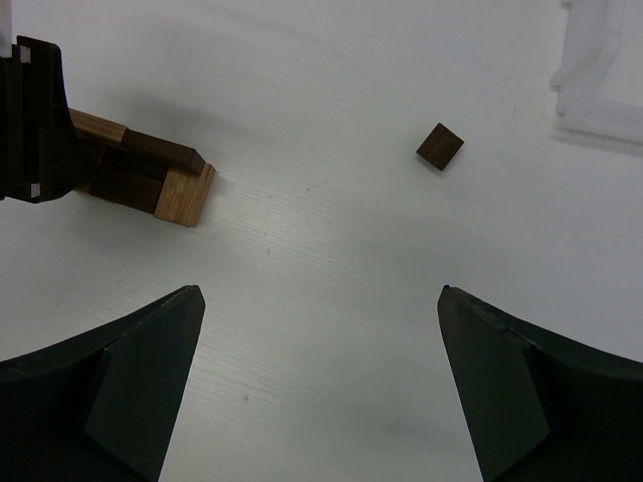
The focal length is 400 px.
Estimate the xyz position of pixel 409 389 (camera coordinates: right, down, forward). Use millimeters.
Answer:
(81, 132, 347)

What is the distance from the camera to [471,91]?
0.381 m

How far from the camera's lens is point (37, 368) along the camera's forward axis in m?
0.073

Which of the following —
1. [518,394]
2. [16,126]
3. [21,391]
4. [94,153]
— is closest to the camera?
[21,391]

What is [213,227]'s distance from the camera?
1.195ft

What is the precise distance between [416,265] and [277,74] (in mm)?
225

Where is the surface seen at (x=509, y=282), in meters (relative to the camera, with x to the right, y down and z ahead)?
(0.175, 0.039, 0.358)

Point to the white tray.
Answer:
(603, 91)

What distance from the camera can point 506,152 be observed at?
373 millimetres

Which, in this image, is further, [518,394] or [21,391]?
[518,394]

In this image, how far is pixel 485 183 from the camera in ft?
1.213

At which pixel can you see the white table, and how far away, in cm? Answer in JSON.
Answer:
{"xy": [332, 231], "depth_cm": 36.4}

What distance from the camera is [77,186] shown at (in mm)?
338

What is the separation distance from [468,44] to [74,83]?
38.8cm

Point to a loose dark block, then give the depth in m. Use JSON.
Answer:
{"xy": [440, 147], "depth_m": 0.356}

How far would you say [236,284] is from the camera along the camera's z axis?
35.8cm

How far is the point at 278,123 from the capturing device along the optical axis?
37.6cm

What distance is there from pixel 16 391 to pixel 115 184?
0.314 metres

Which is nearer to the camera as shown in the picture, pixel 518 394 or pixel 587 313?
pixel 518 394

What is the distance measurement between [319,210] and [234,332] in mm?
135
